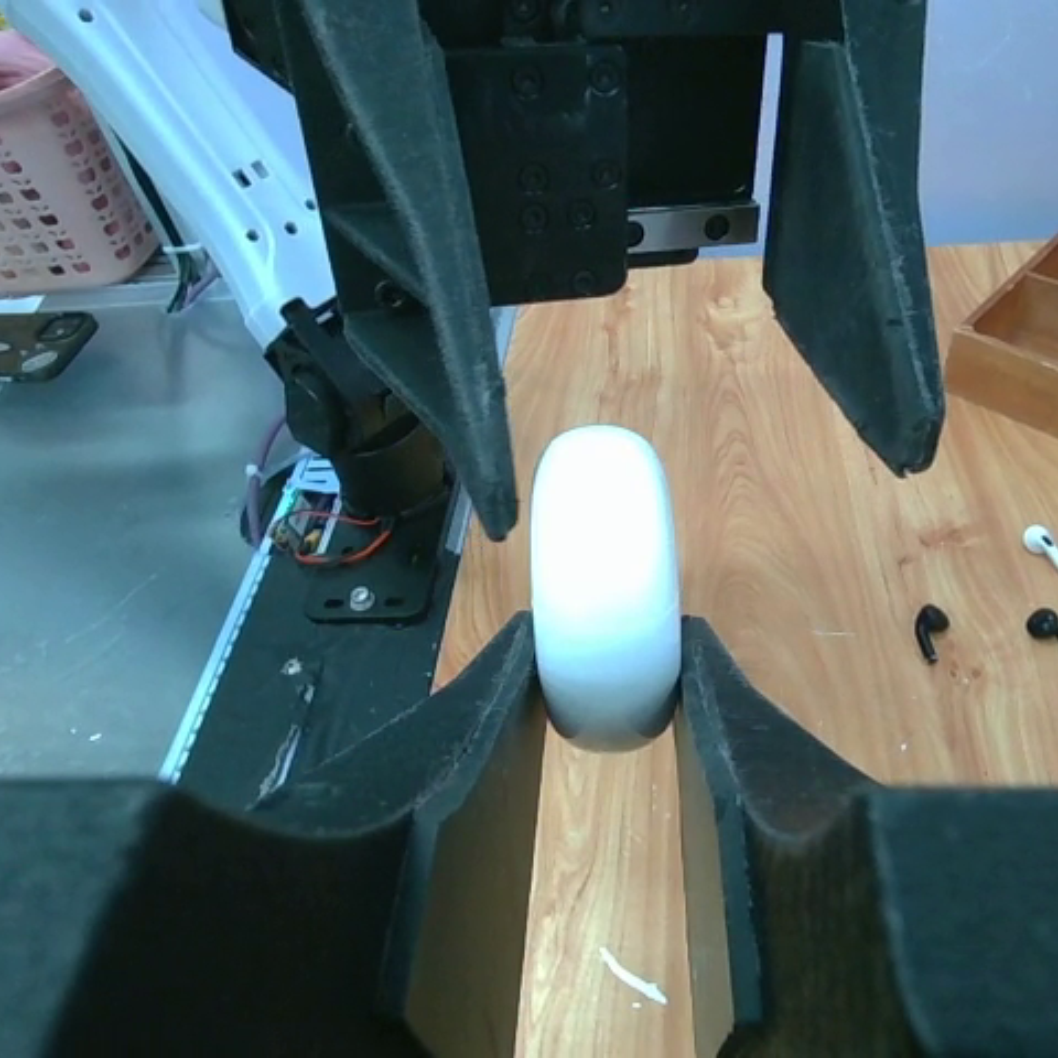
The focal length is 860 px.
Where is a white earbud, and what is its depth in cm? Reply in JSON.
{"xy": [1037, 538], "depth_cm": 47.1}
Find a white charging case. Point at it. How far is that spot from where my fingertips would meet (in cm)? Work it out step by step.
Where the fingertips would meet: pixel (613, 636), depth ≈ 14.9 cm
White charging case: pixel (605, 574), depth ≈ 11.1 cm
Ahead = object depth - fingertip depth = 11.1 - 14.9 = -3.8 cm
Right of the fingertips ≈ 0.1 cm
Down from the fingertips ≈ -1.3 cm
Straight-line distance = √(ahead² + right² + down²) = √((-3.8)² + 0.1² + (-1.3)²) = 4.0 cm
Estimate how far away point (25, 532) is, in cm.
54.7
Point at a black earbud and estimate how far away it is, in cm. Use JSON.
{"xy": [933, 622], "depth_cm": 44.3}
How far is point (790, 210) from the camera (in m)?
0.168
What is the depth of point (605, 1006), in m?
0.338
